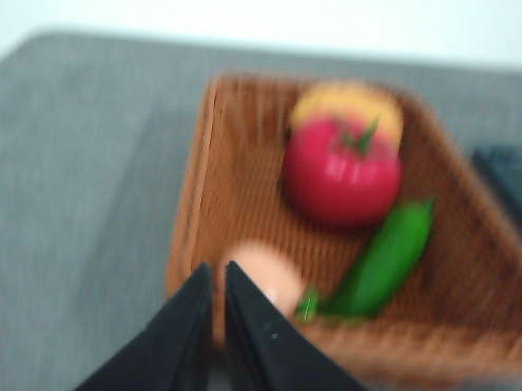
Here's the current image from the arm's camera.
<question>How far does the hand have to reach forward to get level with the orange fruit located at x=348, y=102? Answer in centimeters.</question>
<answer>28.4</answer>
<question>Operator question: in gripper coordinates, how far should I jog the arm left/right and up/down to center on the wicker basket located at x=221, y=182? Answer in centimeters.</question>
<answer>right 0.1; down 6.6</answer>
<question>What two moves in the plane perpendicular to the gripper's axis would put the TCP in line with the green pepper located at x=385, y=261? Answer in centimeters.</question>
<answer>right 9.8; down 8.6</answer>
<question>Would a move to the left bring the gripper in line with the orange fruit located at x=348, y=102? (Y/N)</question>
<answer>N</answer>
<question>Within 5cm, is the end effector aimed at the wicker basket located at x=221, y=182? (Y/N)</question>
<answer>N</answer>
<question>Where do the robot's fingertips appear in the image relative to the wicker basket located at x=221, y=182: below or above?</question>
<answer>below</answer>
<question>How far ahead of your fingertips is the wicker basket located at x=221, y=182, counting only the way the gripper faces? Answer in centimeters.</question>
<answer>21.8</answer>
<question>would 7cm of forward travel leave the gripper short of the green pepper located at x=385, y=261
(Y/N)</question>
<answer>Y</answer>
